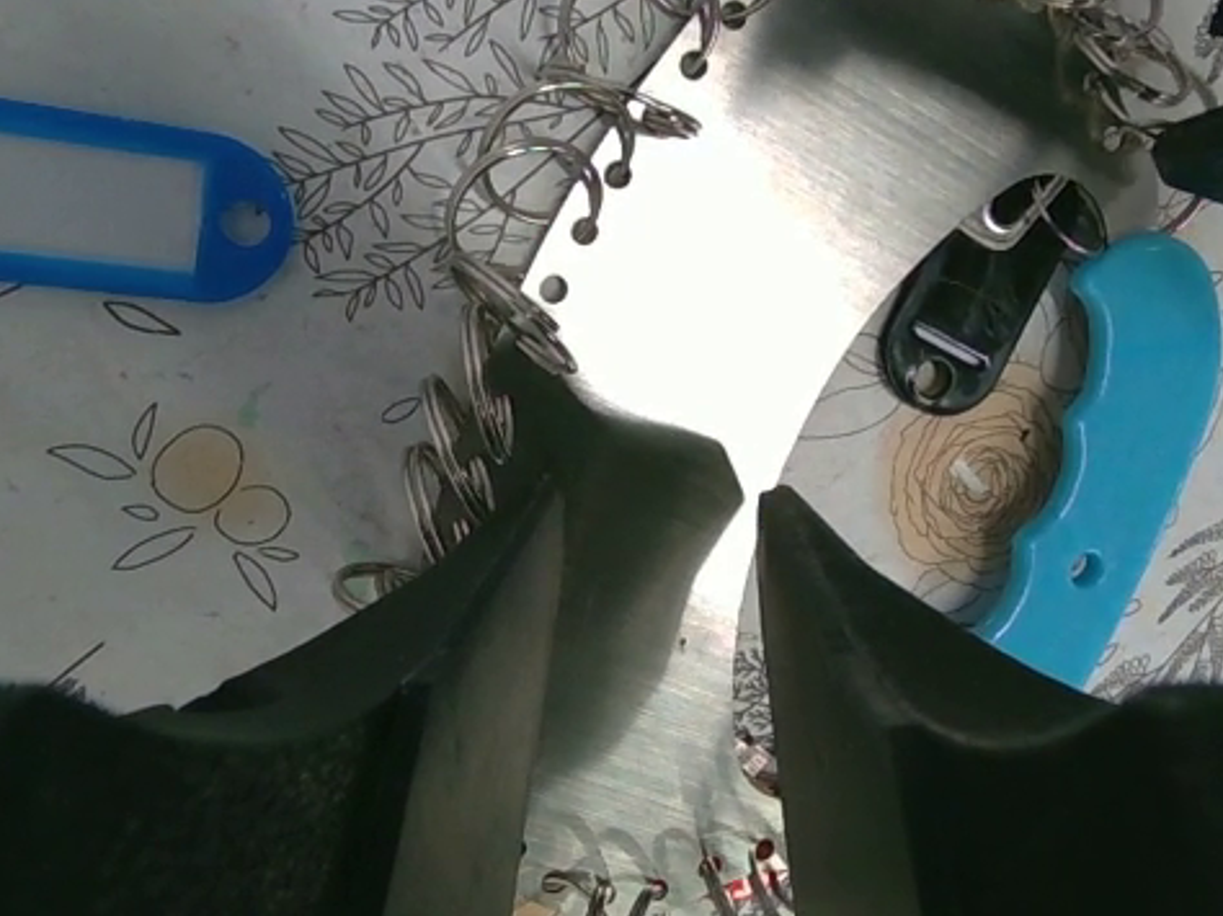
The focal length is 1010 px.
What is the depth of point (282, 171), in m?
0.135
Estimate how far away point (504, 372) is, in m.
0.148
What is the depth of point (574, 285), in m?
0.149
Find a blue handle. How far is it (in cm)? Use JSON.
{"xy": [1131, 434], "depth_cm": 17.6}
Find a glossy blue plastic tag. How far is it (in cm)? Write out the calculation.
Location: (47, 197)
Endpoints: (58, 286), (82, 115)
Apparent size = √((82 - 58)² + (286 - 115)²) = 173 px
Physical size ≈ 2.2 cm
Distance from the camera = focal length × physical size / apparent size = 1010 × 2.2 / 173 = 12.8 cm
